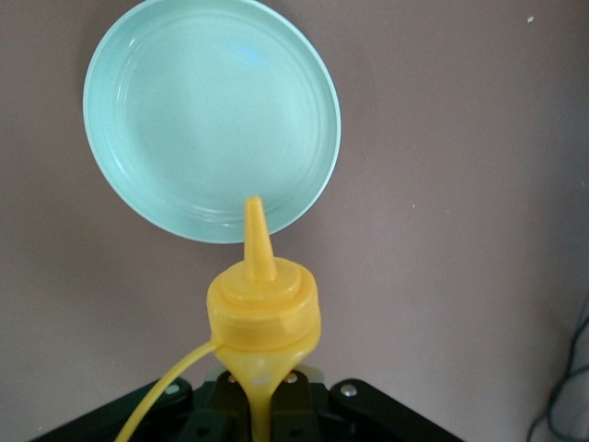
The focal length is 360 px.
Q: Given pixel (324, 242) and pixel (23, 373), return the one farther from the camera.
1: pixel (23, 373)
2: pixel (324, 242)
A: 1
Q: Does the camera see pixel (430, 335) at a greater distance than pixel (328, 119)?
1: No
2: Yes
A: 2
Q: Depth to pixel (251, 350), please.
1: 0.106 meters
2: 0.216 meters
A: 1
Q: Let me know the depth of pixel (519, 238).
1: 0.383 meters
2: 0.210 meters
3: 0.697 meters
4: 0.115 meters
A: 1
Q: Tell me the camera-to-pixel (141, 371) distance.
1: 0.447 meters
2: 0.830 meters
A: 1
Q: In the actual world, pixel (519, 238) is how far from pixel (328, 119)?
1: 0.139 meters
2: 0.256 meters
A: 2
